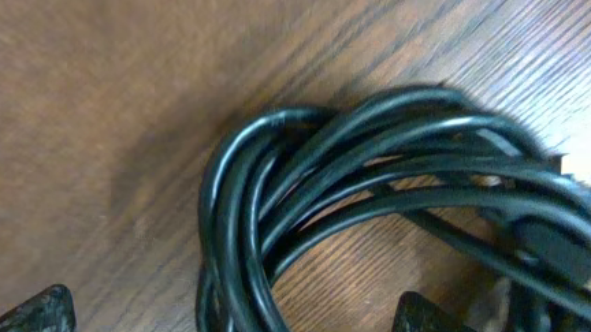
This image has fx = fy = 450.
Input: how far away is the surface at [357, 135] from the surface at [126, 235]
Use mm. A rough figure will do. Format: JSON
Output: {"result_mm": 80}
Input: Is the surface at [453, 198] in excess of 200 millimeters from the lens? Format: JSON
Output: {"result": false}
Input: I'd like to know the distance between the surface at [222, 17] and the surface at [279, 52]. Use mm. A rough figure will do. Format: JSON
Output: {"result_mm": 21}
